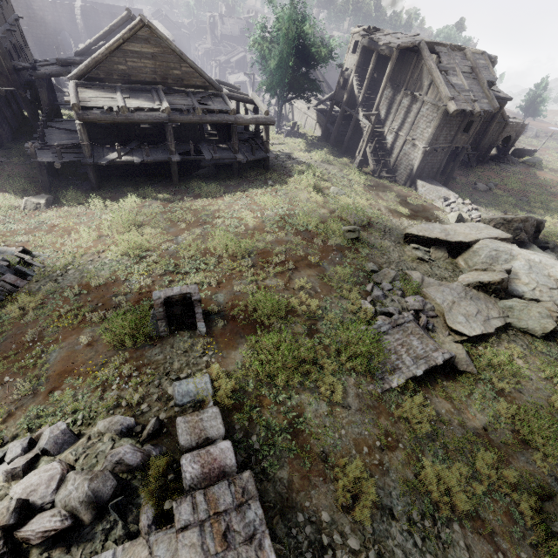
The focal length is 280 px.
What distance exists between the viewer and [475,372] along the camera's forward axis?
9383 millimetres

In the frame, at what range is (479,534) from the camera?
6027 mm

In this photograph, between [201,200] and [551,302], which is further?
[201,200]

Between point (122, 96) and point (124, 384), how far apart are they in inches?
646

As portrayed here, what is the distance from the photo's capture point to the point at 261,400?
7035 mm

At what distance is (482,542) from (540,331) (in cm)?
877

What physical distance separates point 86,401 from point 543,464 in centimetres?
1175

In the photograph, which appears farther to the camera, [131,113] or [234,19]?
[234,19]

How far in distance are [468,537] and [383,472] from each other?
79.6 inches

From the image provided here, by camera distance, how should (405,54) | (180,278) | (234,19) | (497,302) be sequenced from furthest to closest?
(234,19), (405,54), (497,302), (180,278)

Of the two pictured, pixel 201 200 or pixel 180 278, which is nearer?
pixel 180 278

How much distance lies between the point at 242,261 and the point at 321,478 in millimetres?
7951

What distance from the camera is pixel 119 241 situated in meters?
12.8

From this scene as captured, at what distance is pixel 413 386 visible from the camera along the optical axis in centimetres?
848

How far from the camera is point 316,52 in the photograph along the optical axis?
26.2 m

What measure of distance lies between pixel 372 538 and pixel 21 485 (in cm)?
633

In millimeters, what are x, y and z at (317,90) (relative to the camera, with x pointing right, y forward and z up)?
(3900, 28047, 18975)

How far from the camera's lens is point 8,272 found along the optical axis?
10.3m

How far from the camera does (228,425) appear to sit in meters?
6.38

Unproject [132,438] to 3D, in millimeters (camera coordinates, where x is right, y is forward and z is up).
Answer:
(-3042, 5777, -3295)

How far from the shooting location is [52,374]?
7324 millimetres

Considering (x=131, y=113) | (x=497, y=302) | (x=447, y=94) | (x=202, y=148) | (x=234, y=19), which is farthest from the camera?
(x=234, y=19)

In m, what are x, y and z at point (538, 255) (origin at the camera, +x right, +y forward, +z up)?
(13.85, 14.90, 1.28)
